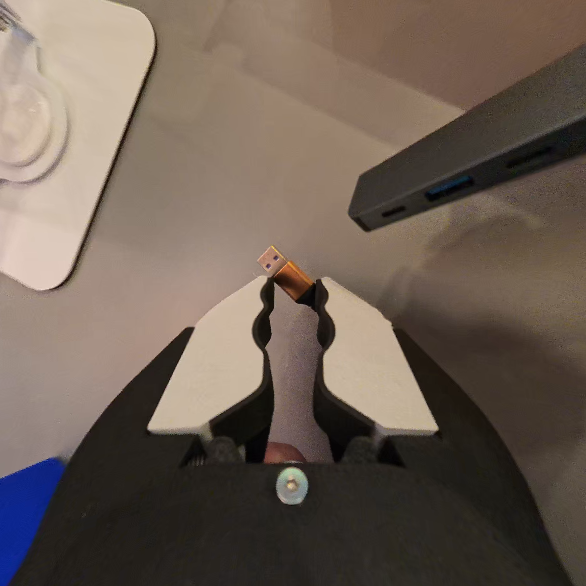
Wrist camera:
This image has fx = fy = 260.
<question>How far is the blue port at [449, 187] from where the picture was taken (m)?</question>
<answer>0.075m</answer>
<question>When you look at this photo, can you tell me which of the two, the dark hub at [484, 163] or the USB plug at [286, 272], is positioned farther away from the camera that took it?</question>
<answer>the USB plug</answer>
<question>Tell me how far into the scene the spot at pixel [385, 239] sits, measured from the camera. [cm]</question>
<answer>16.7cm</answer>
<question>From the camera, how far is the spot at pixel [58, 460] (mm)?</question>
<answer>209mm</answer>
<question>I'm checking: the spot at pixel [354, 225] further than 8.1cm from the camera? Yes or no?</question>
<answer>yes</answer>
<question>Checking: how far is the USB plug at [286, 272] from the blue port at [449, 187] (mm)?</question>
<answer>81mm</answer>
